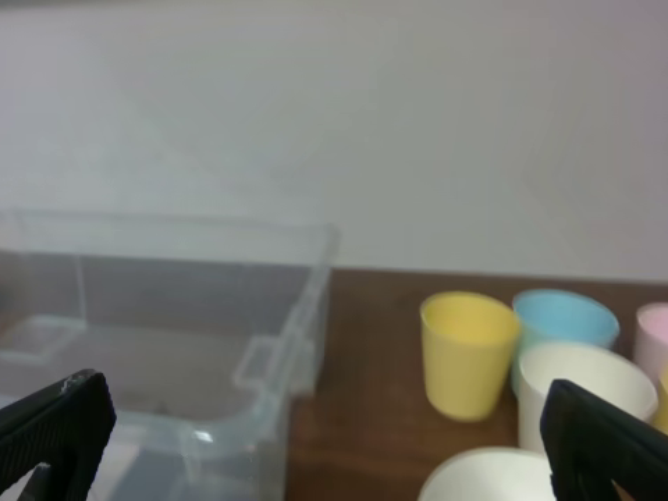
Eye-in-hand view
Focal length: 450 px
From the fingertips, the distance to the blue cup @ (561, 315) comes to 35.1 cm.
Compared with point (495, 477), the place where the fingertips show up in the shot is higher.
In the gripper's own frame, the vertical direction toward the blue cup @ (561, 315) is down.
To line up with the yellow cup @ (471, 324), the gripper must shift right.
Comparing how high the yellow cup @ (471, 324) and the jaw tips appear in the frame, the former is higher.
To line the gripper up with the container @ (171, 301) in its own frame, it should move 15.2 cm left and 16.7 cm down.
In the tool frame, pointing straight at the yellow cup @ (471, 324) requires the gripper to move down.
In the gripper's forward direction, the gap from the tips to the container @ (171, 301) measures 32.0 cm.
